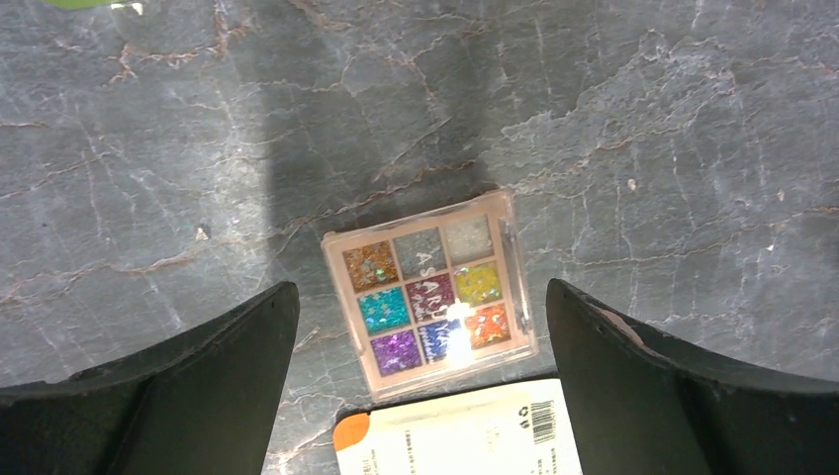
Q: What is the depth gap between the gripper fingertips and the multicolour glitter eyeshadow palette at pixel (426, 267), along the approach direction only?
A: 1.7 cm more.
